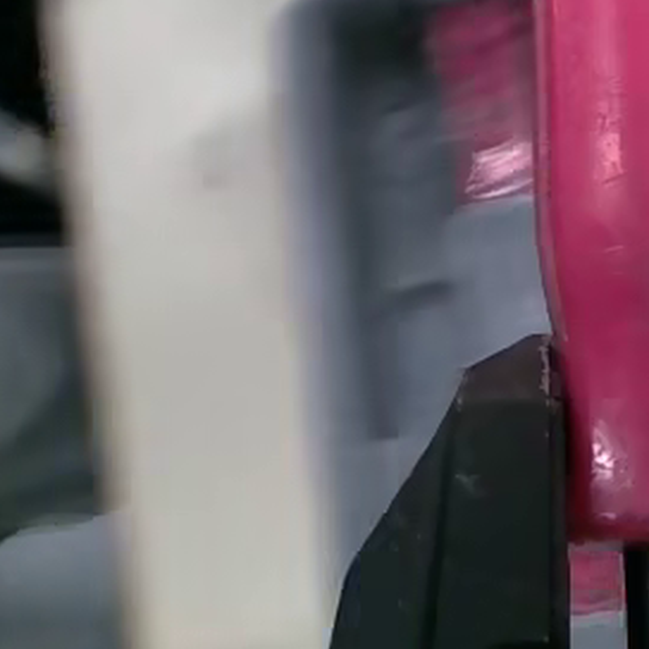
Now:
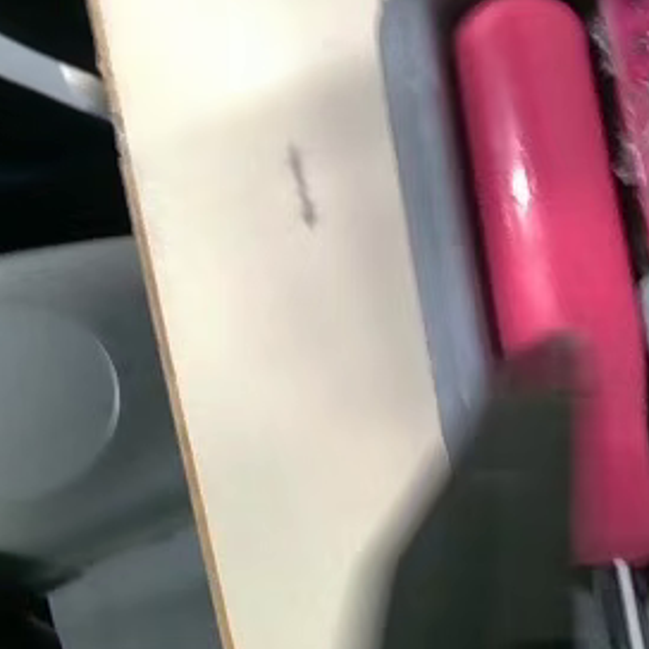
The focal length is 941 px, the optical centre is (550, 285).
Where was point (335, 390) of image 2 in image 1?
[224, 321]
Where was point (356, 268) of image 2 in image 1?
[248, 227]
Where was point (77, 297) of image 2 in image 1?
[10, 292]
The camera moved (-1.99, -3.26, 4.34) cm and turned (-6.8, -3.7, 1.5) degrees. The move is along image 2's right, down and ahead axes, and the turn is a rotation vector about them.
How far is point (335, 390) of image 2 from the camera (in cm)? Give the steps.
In image 1: (224, 321)
Lens distortion: small
Without the rotation = (224, 321) rotated by (6.8, 3.7, -1.5) degrees = (290, 217)
Parallax in y = 217 − 390 = -173 px
Pixels from centre = 217 − 285 = -68 px
Depth = (focal length × move down − pixels from centre × move ahead) / parallax = (941 × (-3.26) − (-68) × 4.34) / (-173) = (-3067.66 − (-295.12)) / (-173) = -2772.54 / (-173) = 16.0 cm
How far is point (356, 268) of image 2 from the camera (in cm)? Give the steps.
In image 1: (248, 227)
Lens distortion: small
Without the rotation = (248, 227) rotated by (6.8, 3.7, -1.5) degrees = (307, 123)
Parallax in y = 123 − 268 = -145 px
Pixels from centre = 123 − 285 = -162 px
Depth = (focal length × move down − pixels from centre × move ahead) / parallax = (941 × (-3.26) − (-162) × 4.34) / (-145) = (-3067.66 − (-703.08)) / (-145) = -2364.58 / (-145) = 16.3 cm
